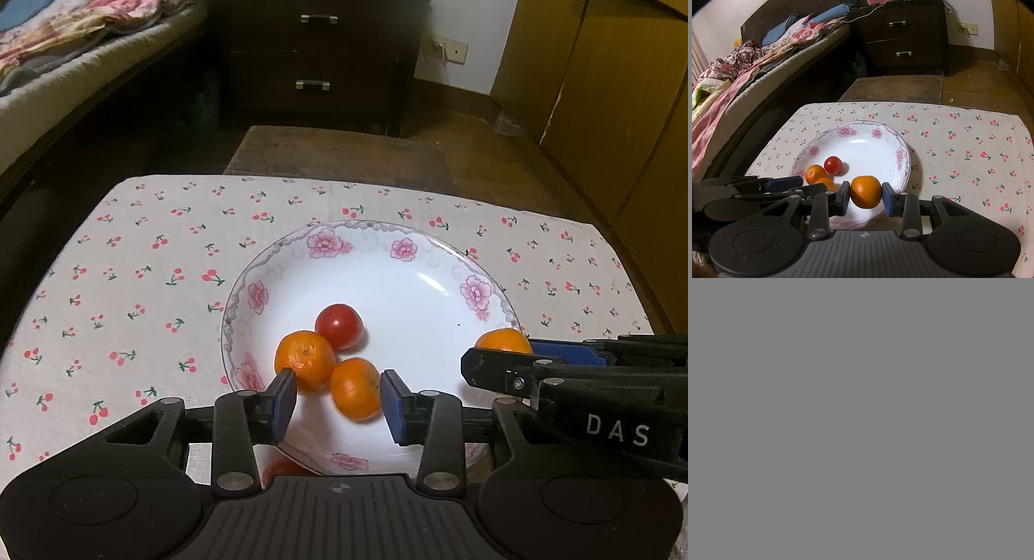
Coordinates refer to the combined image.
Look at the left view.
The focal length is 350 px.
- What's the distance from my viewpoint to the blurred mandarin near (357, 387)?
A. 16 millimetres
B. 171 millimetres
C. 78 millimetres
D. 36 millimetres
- B
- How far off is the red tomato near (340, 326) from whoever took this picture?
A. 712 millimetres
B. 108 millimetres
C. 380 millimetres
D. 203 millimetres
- D
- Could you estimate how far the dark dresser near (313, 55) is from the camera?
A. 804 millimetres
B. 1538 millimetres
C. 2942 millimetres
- A
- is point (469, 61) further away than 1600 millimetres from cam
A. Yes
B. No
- B
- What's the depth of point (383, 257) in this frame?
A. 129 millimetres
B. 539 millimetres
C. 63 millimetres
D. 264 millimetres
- D
